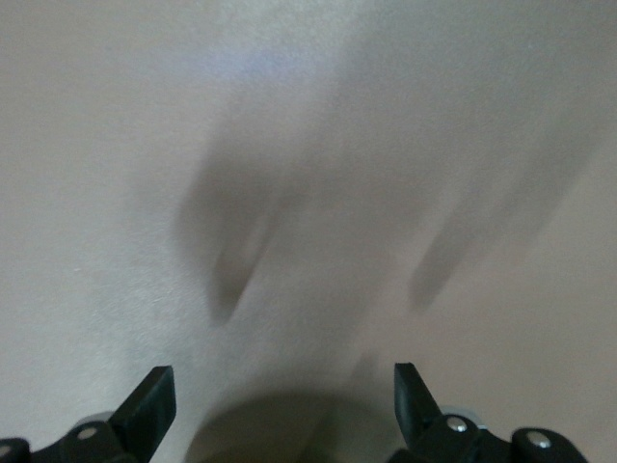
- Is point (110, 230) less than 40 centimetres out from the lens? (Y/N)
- Y
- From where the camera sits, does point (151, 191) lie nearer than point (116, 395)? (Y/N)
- Y
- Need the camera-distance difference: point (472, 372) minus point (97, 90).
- 4.8 centimetres
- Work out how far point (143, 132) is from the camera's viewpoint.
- 14.8 centimetres
